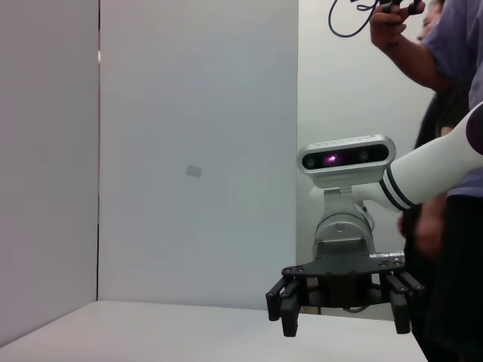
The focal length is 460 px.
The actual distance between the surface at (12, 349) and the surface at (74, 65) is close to 52.0 cm.
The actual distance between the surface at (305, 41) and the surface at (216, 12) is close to 91.7 cm.
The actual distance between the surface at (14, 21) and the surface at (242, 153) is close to 45.4 cm.
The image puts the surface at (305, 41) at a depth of 176.7 cm.
